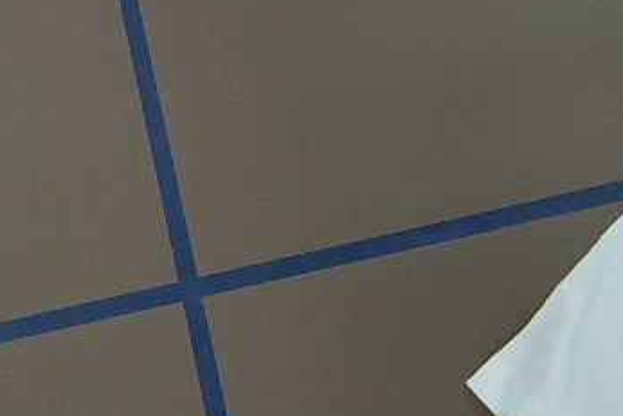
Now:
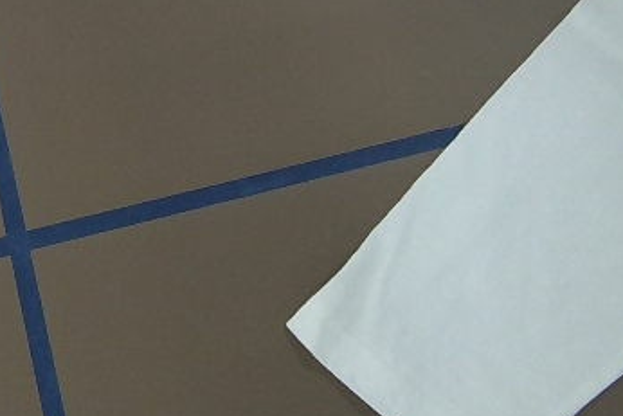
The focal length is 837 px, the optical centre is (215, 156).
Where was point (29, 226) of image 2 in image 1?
[201, 272]
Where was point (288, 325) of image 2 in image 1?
[469, 383]
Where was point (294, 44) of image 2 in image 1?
[470, 88]
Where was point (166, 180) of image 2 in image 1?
[339, 228]
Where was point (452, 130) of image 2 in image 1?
out of view
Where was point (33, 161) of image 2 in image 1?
[204, 206]
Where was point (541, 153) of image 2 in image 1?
out of view
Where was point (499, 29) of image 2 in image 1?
out of view
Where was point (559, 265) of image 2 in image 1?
out of view
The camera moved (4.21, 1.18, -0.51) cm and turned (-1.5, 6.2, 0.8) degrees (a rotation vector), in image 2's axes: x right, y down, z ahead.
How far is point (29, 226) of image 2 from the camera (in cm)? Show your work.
In image 1: (201, 272)
Lens distortion: small
Without the rotation = (201, 272) rotated by (1.5, -6.2, -0.8) degrees = (112, 251)
Disparity in x = 112 - 29 = 83 px
Pixels from centre = 112 - 215 = -103 px
Depth = (focal length · move right - pixels from centre · move ahead) / disparity = (837 · 4.21 - (-103) · (-0.51)) / 83 = (3523.77 - 52.53) / 83 = 3471.24 / 83 = 41.8 cm
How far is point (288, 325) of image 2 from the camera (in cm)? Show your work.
In image 1: (469, 383)
Lens distortion: small
Without the rotation = (469, 383) rotated by (1.5, -6.2, -0.8) degrees = (374, 351)
Disparity in x = 374 - 288 = 86 px
Pixels from centre = 374 - 215 = 159 px
Depth = (focal length · move right - pixels from centre · move ahead) / disparity = (837 · 4.21 - 159 · (-0.51)) / 86 = (3523.77 - (-81.09)) / 86 = 3604.86 / 86 = 41.9 cm
